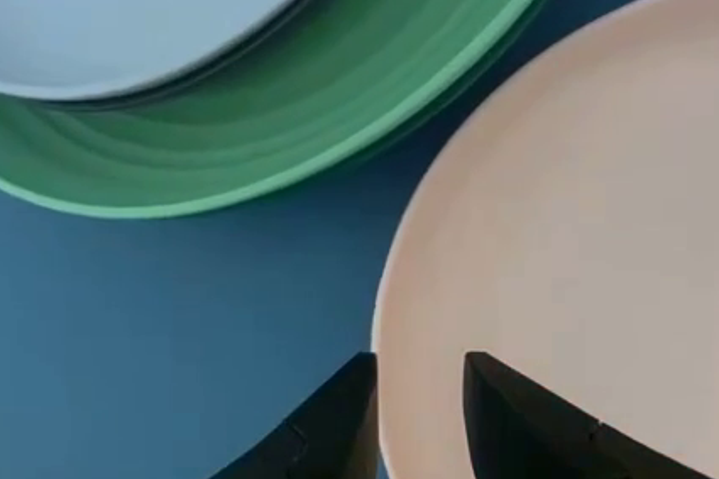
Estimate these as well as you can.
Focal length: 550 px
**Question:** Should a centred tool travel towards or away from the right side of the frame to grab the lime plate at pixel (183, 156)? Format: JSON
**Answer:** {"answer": "away from"}

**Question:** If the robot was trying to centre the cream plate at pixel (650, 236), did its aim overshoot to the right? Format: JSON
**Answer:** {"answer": "no"}

